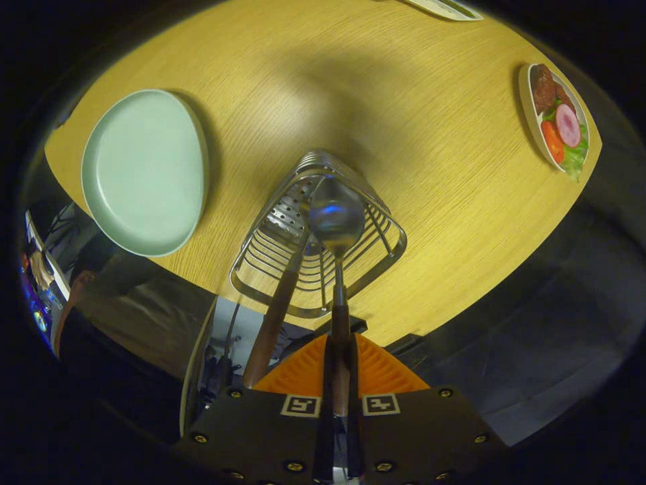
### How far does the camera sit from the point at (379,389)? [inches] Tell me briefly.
2.8 inches from the camera.

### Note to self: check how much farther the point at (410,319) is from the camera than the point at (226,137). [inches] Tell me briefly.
7.3 inches, approximately.

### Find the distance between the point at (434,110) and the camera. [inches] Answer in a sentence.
The point at (434,110) sits about 5.8 inches away.

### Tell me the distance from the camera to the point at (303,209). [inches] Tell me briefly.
Looks like 8.3 inches.

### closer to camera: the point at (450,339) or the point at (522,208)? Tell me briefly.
The point at (522,208), it seems.

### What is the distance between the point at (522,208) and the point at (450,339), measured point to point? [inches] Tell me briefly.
Just about 23.2 inches.

